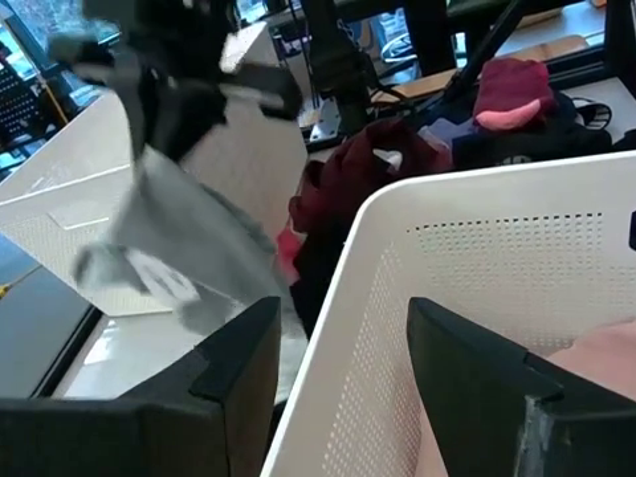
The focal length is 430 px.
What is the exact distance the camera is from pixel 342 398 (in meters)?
0.167

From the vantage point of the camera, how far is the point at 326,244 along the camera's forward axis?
0.433 metres

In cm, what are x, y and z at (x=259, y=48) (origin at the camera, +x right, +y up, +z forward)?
(-7.4, 23.8, 53.4)

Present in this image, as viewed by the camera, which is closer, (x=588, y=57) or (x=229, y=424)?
(x=229, y=424)

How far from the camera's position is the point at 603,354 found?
0.735 ft

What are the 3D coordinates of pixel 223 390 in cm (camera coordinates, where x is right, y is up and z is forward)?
(-1.4, -2.2, 6.1)

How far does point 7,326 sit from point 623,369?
2.989m

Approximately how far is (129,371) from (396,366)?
39.9 centimetres

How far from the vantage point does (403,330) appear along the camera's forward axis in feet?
0.745

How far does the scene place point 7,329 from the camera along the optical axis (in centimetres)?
239.1

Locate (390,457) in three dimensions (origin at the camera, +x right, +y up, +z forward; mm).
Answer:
(34, -103, 203)

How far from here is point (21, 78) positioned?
2045mm

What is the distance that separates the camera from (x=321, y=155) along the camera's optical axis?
0.722 metres

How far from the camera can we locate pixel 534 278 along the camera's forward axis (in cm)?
21.2

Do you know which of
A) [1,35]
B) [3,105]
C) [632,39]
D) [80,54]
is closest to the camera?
[80,54]

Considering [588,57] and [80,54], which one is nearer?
[80,54]

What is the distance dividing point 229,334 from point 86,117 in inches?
26.90

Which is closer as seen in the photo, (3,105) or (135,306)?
(135,306)

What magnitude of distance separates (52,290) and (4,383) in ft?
2.143

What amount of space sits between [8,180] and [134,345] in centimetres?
25.9

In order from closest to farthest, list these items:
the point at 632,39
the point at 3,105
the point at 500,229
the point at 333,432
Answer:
the point at 333,432 → the point at 500,229 → the point at 632,39 → the point at 3,105

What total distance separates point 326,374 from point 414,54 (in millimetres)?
835

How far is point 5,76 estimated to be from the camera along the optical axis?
80.52 inches
